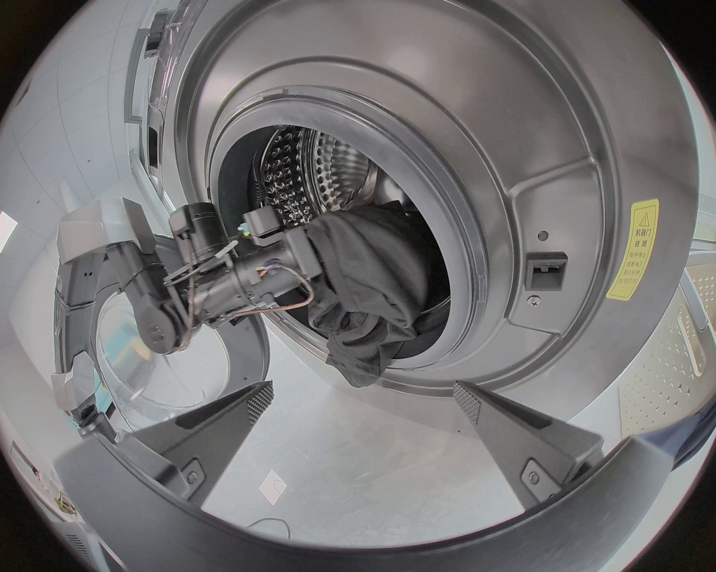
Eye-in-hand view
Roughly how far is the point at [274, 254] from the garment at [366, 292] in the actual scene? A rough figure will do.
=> 4 inches
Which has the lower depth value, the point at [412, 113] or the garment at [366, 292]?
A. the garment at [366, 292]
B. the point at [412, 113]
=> B.
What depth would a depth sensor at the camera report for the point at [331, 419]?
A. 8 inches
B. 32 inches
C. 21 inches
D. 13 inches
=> C.
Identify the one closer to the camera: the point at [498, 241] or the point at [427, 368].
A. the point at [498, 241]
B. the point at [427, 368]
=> A.
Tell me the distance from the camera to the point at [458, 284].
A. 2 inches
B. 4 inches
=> B.
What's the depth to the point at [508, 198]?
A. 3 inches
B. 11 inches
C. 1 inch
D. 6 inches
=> A.
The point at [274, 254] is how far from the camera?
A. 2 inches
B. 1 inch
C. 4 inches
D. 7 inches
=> D.
